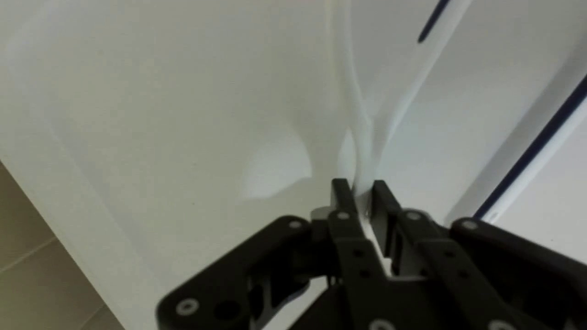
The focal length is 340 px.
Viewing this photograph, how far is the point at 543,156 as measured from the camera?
0.162 metres

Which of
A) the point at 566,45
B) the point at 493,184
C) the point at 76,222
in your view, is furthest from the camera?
the point at 76,222

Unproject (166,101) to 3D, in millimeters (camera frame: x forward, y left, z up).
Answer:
(183, 70, 35)

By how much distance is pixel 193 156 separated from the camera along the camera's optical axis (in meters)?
0.192

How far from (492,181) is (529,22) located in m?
0.074

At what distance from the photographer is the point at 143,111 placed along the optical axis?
187mm

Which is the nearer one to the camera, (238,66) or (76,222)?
(238,66)

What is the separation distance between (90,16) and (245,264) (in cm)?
16.0

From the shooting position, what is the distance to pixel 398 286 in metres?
0.090

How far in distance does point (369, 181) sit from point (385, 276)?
86 millimetres

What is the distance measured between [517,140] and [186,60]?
0.169m

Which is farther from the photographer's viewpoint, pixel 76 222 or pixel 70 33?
pixel 76 222

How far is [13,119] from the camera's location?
19.7 centimetres

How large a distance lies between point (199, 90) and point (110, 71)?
50 mm

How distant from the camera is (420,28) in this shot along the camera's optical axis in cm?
15.2

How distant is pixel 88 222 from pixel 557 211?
267mm

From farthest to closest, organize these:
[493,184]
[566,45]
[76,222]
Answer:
1. [76,222]
2. [493,184]
3. [566,45]

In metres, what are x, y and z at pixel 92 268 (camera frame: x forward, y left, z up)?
(0.221, 0.134, -0.067)

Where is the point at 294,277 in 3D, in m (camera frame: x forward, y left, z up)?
(0.122, 0.001, -0.040)

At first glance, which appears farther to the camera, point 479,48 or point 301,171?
point 301,171

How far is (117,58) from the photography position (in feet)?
0.589

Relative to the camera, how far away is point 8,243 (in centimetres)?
27.7

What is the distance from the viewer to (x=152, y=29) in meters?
0.172
